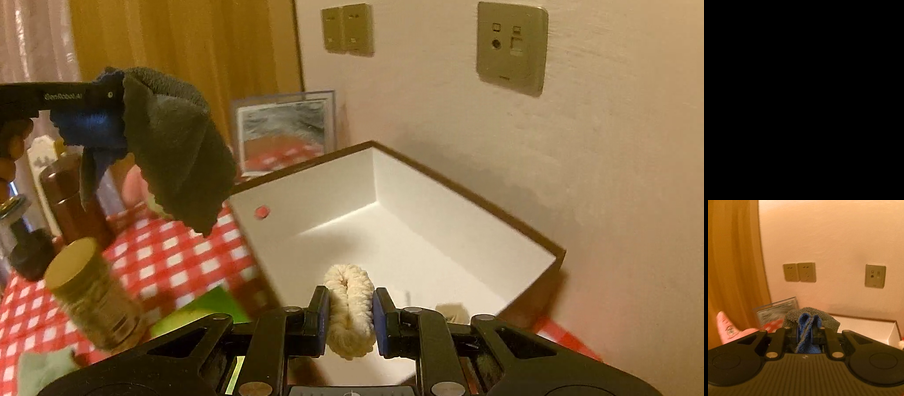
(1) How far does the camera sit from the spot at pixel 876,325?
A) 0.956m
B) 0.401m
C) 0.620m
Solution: B)
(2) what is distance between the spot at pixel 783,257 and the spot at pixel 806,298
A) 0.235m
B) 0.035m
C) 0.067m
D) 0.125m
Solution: A)
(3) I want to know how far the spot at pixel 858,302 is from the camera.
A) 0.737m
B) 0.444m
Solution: B)
